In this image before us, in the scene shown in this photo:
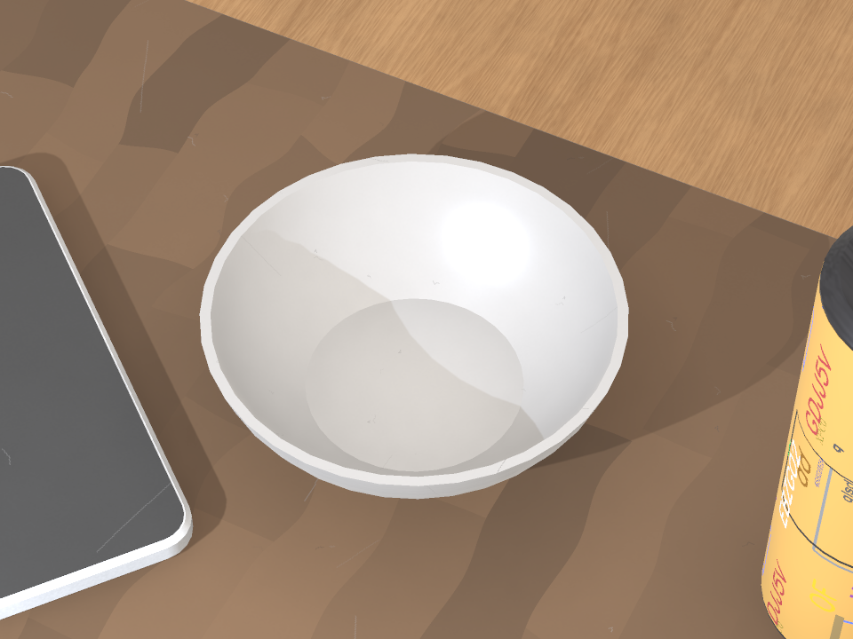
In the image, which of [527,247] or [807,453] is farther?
[527,247]

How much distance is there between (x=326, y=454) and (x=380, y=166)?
90 mm

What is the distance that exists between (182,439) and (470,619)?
0.331 ft

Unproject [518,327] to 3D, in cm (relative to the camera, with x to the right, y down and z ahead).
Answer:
(2.7, 0.2, 71.9)

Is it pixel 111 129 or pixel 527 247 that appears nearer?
pixel 527 247

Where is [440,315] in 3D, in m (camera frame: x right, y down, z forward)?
(0.004, -0.001, 0.725)

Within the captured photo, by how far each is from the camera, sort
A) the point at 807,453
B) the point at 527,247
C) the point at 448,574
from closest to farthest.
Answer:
the point at 807,453 → the point at 448,574 → the point at 527,247

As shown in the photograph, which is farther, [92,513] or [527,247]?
[527,247]

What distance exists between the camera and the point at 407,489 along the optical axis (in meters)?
0.650

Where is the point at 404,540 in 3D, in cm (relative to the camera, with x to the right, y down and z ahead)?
(-0.6, 6.1, 67.9)

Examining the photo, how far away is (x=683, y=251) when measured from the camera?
746 mm

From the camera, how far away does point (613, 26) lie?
2037 mm

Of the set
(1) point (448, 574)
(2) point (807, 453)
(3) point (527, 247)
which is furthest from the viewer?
(3) point (527, 247)

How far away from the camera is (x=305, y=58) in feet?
2.618

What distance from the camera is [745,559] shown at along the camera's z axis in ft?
2.217

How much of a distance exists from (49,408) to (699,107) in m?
1.336

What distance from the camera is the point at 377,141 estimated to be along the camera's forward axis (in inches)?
30.50

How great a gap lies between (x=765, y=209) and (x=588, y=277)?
122.8 cm

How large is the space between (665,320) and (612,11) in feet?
4.415

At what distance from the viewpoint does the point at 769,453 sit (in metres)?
0.698

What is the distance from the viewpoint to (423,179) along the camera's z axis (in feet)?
2.371

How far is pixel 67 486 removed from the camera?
26.80 inches

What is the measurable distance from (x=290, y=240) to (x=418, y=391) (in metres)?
0.058
